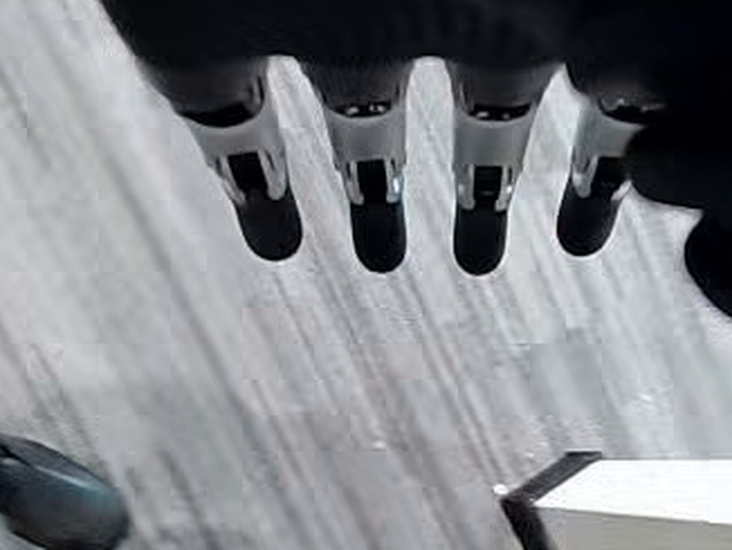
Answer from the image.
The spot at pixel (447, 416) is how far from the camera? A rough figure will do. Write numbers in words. seventy-one centimetres
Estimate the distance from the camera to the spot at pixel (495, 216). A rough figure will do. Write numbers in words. nineteen centimetres
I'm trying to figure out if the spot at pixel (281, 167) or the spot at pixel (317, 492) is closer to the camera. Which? the spot at pixel (281, 167)
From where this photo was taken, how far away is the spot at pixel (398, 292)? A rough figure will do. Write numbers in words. seventy-two centimetres
